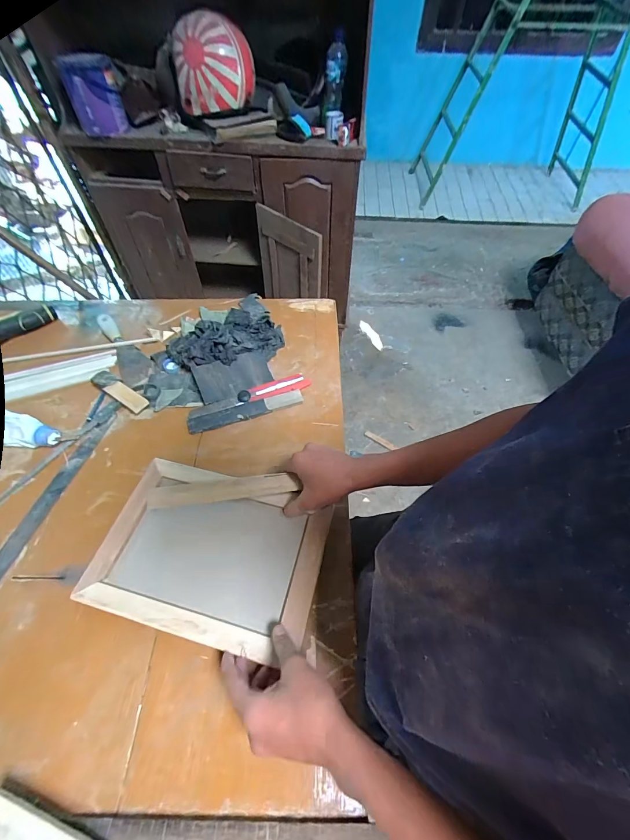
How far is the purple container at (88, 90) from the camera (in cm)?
102.1
